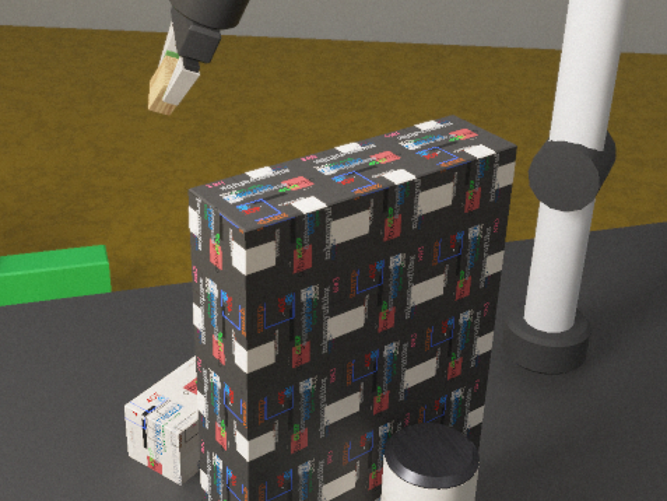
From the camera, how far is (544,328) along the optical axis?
842 millimetres

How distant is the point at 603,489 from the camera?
2.405 feet

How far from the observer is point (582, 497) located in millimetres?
725

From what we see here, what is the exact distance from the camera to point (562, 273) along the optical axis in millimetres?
814

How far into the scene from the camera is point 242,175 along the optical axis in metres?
0.50

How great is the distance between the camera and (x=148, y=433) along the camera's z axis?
720 millimetres

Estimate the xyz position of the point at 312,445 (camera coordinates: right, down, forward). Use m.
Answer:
(-0.011, 0.106, 0.548)

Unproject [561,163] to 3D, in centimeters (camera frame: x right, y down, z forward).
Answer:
(17.3, -6.6, 75.9)

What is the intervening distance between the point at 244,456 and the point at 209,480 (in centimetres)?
5.9

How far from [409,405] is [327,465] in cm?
6.0

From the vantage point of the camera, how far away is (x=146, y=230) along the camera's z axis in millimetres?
2599

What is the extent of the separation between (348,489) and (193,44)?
438 millimetres

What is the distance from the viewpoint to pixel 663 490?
0.73 m

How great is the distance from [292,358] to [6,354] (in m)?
0.43

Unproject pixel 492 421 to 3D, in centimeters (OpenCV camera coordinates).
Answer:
(12.5, 13.5, 79.4)

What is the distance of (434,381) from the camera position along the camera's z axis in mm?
591
